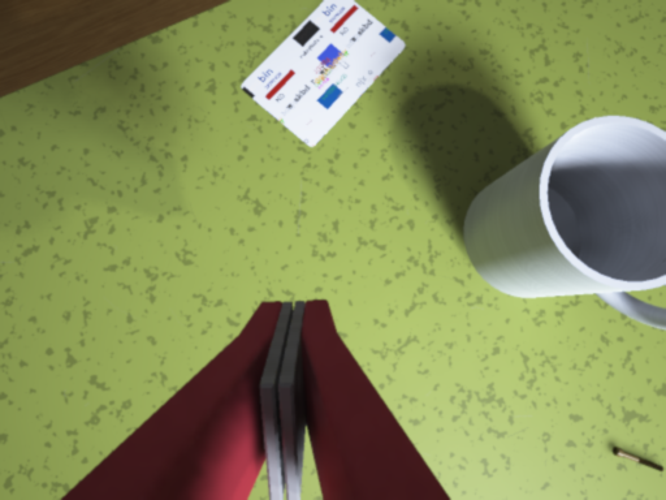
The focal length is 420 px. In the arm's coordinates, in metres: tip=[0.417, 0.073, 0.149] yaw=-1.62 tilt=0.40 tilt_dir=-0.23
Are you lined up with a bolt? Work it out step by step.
Bolt: at (636, 458)
Where the gripper would land: (299, 328)
Error right in the picture ≈ 0.173 m
Error up in the picture ≈ -0.074 m
Picture right, in the arm's axes = (cos(yaw), sin(yaw)) = (cos(-1.62), sin(-1.62)) = (-0.049, -0.999)
Picture up, in the arm's axes = (-sin(yaw), cos(yaw)) = (0.999, -0.049)
Move = error right × picture right + error up × picture up = 0.173 × (-0.049, -0.999) + (-0.074) × (0.999, -0.049) = (-0.082, -0.169) m
Goal = tip + move = (0.417, 0.073) + (-0.082, -0.169) = (0.335, -0.096) m
Length of the move = √((-0.082)² + (-0.169)²) = 0.188 m
Lined up (within 0.02 m)? 0.188 ≥ 0.02, so no
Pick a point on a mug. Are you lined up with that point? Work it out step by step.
Mug: at (587, 214)
Where the gripper would land: (299, 328)
Error right in the picture ≈ 0.156 m
Error up in the picture ≈ 0.055 m
Picture right, in the arm's axes = (cos(yaw), sin(yaw)) = (cos(-1.62), sin(-1.62)) = (-0.049, -0.999)
Picture up, in the arm's axes = (-sin(yaw), cos(yaw)) = (0.999, -0.049)
Move = error right × picture right + error up × picture up = 0.156 × (-0.049, -0.999) + 0.055 × (0.999, -0.049) = (0.047, -0.159) m
Goal = tip + move = (0.417, 0.073) + (0.047, -0.159) = (0.464, -0.086) m
Length of the move = √(0.047² + (-0.159)²) = 0.166 m
Lined up (within 0.02 m)? 0.166 ≥ 0.02, so no
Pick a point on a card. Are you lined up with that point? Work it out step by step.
Card: at (323, 68)
Where the gripper would land: (299, 328)
Error right in the picture ≈ 0.017 m
Error up in the picture ≈ 0.147 m
Picture right, in the arm's axes = (cos(yaw), sin(yaw)) = (cos(-1.62), sin(-1.62)) = (-0.049, -0.999)
Picture up, in the arm's axes = (-sin(yaw), cos(yaw)) = (0.999, -0.049)
Move = error right × picture right + error up × picture up = 0.017 × (-0.049, -0.999) + 0.147 × (0.999, -0.049) = (0.146, -0.024) m
Goal = tip + move = (0.417, 0.073) + (0.146, -0.024) = (0.563, 0.049) m
Length of the move = √(0.146² + (-0.024)²) = 0.148 m
Lined up (within 0.02 m)? 0.148 ≥ 0.02, so no
